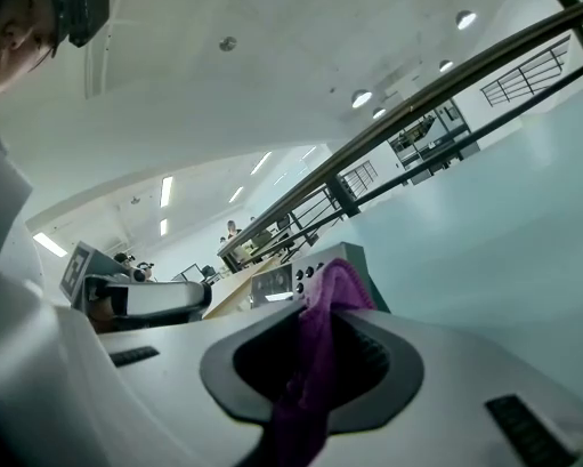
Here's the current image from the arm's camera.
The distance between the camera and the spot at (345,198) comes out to 2.5 feet.
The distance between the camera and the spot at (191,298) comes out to 0.5 feet.
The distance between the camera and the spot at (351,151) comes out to 2.0 feet.
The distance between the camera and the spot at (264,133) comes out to 9.4 feet.
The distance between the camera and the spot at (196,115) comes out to 6.4 feet.
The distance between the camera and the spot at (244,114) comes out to 8.2 feet.
